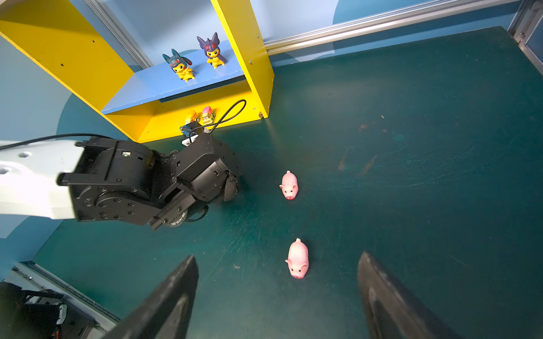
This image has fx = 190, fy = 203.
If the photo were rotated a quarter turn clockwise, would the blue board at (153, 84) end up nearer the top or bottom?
Top

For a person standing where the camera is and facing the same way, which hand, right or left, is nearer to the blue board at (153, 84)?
Left

